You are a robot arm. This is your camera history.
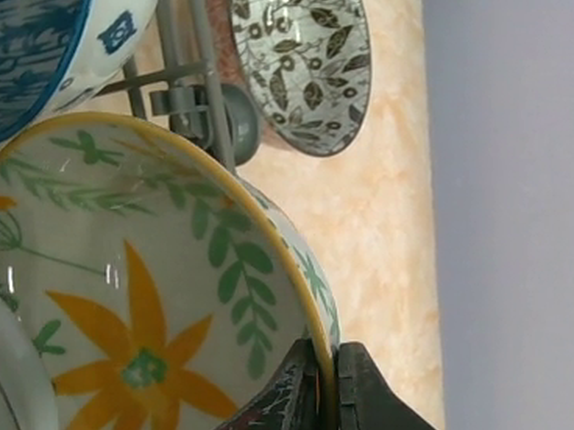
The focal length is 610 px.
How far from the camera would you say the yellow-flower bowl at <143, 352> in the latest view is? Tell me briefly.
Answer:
It's 18.4 centimetres away.
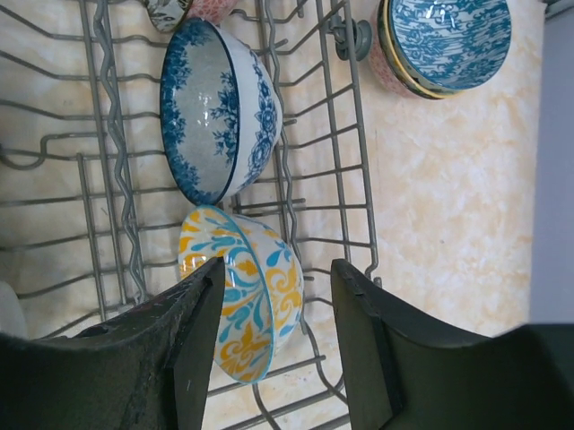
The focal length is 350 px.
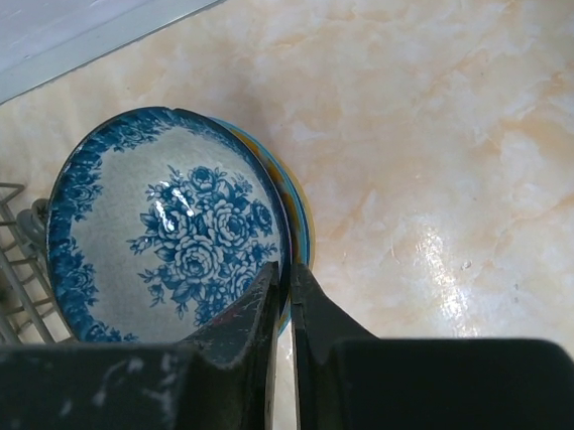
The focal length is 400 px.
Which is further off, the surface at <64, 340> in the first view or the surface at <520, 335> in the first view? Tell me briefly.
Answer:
The surface at <520, 335> in the first view lies farther out.
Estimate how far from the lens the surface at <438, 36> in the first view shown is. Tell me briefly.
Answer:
The depth is 58.6 centimetres.
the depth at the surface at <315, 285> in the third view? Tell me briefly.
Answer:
It's about 11.7 centimetres away.
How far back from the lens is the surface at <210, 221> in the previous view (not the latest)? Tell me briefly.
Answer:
The surface at <210, 221> in the previous view (not the latest) sits about 25.0 centimetres away.
